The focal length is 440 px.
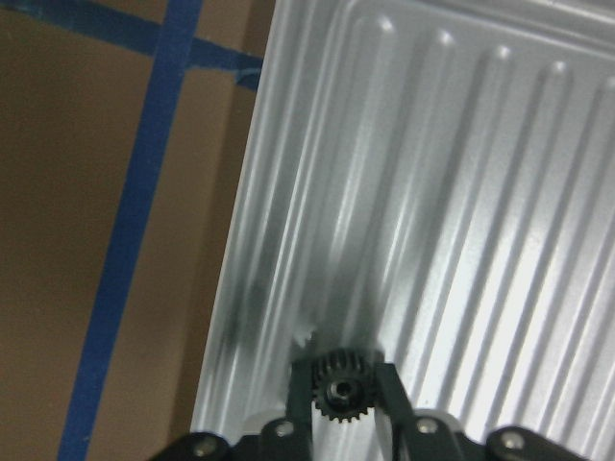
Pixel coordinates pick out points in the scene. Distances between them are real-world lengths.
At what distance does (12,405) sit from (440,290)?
0.152 meters

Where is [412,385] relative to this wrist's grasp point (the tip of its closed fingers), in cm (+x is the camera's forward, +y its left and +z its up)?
(-0.4, -2.4, 0.5)

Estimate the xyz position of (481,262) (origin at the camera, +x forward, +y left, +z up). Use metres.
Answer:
(0.149, -0.057, -0.012)

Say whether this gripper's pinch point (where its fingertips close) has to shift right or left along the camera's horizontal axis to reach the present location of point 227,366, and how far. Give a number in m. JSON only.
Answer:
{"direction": "left", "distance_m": 0.040}

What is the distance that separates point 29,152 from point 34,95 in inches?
0.69

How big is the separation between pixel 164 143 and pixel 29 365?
8.9 cm

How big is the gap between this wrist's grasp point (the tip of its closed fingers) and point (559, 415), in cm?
7.9

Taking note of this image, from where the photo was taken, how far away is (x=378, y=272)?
148 millimetres

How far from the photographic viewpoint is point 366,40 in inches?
5.32

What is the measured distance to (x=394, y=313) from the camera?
15.1 centimetres

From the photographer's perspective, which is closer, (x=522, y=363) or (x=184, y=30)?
(x=184, y=30)

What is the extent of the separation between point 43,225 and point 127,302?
3.6cm

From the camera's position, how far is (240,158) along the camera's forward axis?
141 millimetres

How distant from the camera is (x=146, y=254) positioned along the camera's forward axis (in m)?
0.145

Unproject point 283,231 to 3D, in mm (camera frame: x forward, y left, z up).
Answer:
(144, 9, -1)

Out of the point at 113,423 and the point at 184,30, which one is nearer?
the point at 184,30

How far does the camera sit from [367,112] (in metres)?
0.139

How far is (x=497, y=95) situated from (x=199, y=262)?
0.109m

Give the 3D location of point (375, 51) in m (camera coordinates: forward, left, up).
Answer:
(0.136, -0.019, 0.054)

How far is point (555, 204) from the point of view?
0.482 ft

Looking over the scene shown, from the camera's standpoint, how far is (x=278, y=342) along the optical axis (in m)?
0.150

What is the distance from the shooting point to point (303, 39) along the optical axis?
0.434 feet

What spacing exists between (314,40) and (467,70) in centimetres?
4.8
